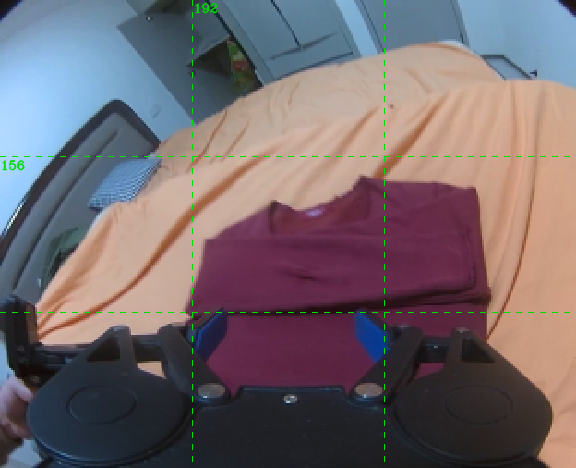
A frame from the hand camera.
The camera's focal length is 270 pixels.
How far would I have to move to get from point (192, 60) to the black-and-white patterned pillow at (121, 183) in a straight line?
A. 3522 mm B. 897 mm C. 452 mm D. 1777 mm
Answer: D
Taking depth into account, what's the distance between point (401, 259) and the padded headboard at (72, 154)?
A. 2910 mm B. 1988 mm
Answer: B
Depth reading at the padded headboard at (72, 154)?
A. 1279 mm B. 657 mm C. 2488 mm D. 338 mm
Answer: A
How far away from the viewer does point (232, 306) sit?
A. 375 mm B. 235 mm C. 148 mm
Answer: A
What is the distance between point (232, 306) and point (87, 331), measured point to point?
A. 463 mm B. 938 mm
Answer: A
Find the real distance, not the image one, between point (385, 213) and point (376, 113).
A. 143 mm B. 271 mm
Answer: B
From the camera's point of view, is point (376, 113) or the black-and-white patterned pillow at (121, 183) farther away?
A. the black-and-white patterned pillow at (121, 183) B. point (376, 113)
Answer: A
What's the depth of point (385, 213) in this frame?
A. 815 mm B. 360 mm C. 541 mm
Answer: B
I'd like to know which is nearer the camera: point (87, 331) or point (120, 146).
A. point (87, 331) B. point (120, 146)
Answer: A
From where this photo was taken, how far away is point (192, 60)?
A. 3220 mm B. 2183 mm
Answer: B
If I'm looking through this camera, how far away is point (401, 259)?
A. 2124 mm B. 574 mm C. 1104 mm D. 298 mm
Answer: D
